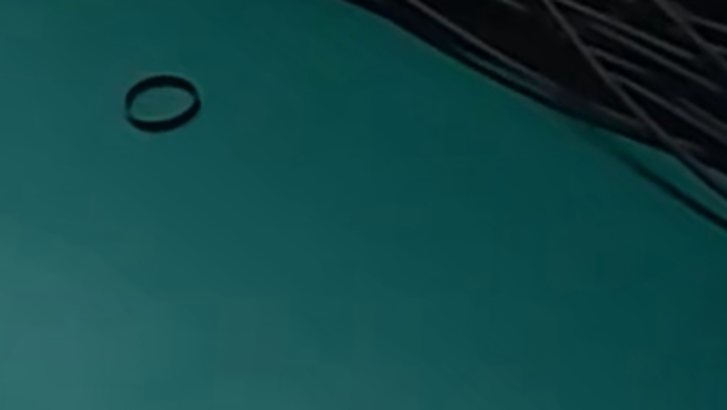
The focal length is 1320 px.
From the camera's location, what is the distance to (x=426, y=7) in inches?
19.80

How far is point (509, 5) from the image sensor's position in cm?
48.0

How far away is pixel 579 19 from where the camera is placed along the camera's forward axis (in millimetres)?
471

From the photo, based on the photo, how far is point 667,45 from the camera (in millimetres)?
461

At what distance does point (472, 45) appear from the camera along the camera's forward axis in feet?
1.628

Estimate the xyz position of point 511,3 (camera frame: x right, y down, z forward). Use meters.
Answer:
(0.053, -0.073, 0.479)

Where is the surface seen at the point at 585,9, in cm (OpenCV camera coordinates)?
(7.9, -7.0, 47.1)

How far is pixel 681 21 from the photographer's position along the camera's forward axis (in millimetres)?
467

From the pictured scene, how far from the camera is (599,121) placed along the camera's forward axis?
1.577 feet

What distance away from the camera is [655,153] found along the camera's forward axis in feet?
1.540

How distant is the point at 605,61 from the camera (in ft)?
1.548
